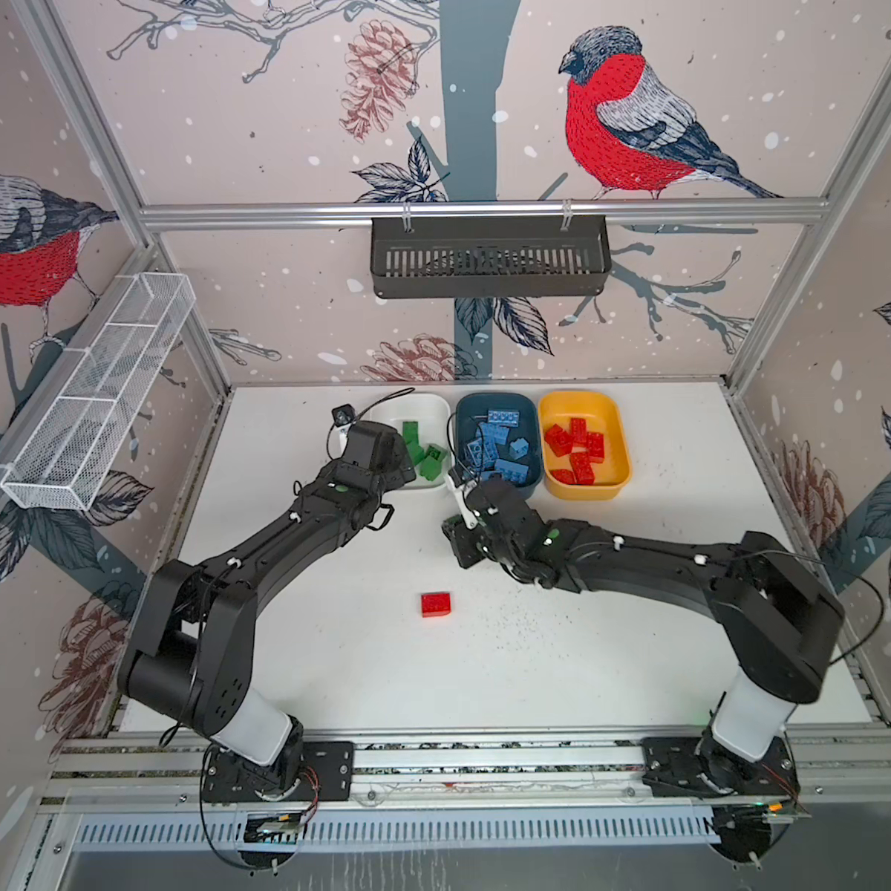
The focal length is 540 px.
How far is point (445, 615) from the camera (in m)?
0.885
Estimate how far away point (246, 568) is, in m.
0.498
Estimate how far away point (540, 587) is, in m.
0.642
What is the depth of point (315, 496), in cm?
64.8
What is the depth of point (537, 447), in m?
1.046
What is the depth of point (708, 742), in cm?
65.5
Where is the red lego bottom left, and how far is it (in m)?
(434, 604), 0.893 m
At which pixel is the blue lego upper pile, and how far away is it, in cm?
(511, 419), 115.0 cm
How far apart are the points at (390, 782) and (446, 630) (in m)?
0.221
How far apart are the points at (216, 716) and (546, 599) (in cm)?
58.6
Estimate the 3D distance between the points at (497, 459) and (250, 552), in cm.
62.0
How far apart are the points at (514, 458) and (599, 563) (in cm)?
50.7
